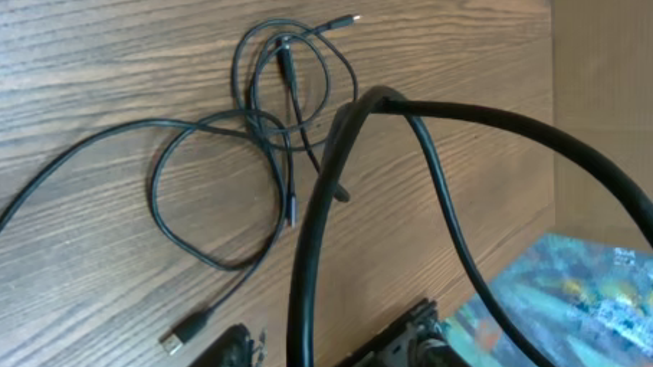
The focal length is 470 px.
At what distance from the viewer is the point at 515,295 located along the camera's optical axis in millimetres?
1047

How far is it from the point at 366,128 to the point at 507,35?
1.067 ft

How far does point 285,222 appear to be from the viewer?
0.462m

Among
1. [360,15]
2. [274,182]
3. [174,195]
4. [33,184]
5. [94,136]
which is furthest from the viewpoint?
[360,15]

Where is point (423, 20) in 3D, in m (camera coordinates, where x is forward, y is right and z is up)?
(0.559, 0.117, 0.196)

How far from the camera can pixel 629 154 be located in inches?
29.94

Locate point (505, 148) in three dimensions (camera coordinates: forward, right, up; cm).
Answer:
(72.7, 28.2, 5.4)

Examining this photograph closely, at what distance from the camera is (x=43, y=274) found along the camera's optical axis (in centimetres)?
32.8

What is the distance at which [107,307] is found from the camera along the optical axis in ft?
1.179

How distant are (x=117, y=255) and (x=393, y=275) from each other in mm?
335

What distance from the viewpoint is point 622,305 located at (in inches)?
34.16

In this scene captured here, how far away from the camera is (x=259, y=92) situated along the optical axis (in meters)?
0.423

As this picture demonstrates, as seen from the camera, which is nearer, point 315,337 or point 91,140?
point 91,140

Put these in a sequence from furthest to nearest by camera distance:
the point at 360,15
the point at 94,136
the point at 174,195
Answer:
the point at 360,15 > the point at 174,195 > the point at 94,136

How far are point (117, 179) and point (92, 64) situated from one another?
84 mm

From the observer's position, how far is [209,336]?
0.421 meters

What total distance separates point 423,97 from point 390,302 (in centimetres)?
26.0

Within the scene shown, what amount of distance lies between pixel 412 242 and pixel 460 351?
76.2cm

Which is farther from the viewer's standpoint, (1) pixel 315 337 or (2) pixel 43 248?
(1) pixel 315 337

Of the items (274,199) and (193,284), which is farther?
(274,199)

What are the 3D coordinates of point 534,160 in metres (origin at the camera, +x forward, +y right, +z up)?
(0.796, 0.359, 0.040)

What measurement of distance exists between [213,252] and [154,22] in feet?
0.637

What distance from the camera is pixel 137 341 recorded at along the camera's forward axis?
1.240 feet
